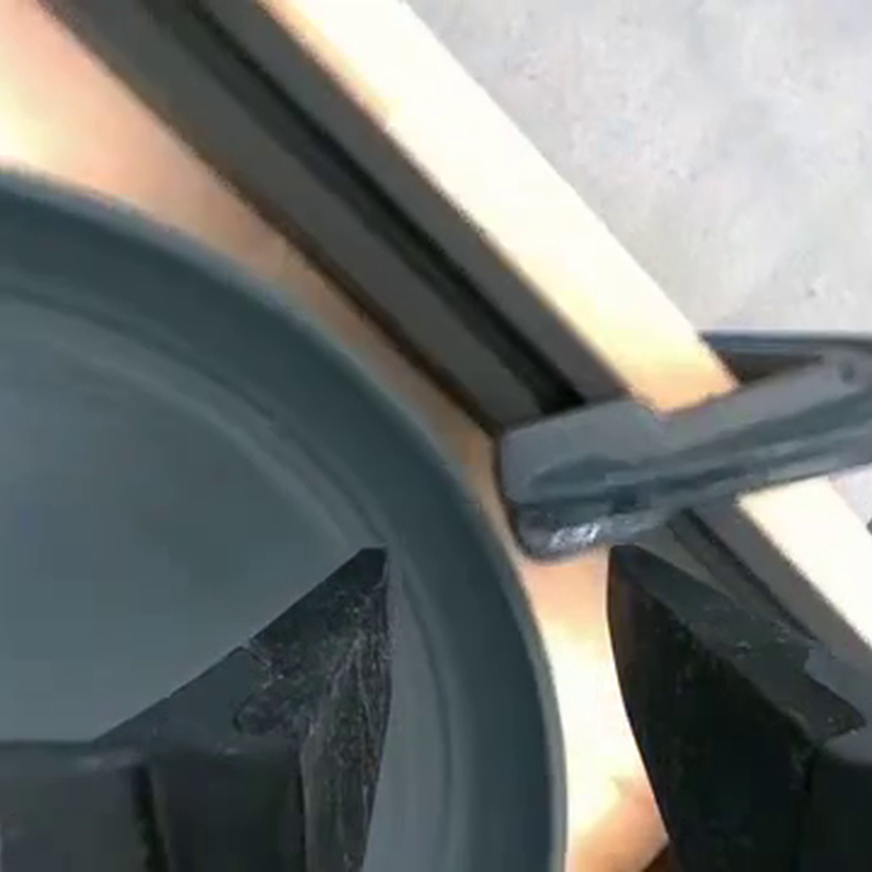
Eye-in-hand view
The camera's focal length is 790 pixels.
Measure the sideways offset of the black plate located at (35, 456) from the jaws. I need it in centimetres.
About 7cm to the left, I think.
